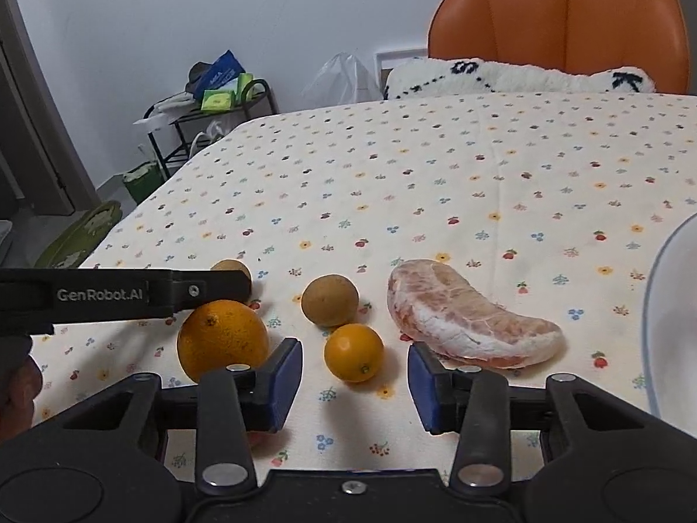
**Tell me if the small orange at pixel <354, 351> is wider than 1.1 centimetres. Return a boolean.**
true

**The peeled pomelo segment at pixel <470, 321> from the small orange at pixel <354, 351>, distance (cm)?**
4.9 centimetres

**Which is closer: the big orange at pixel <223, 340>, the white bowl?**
the white bowl

